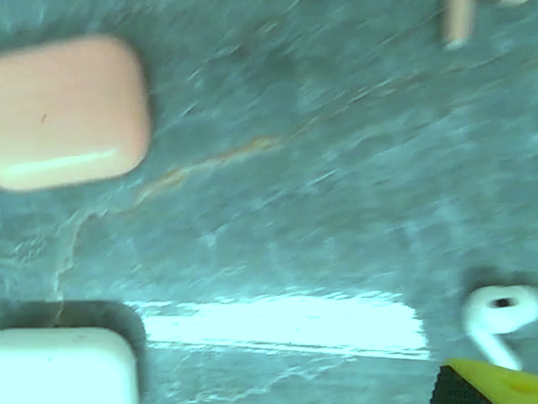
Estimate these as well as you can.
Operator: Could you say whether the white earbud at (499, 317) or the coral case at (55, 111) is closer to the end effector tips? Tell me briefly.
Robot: I'd say the coral case.
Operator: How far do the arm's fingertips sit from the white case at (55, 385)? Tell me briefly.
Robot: I estimate 104 mm.
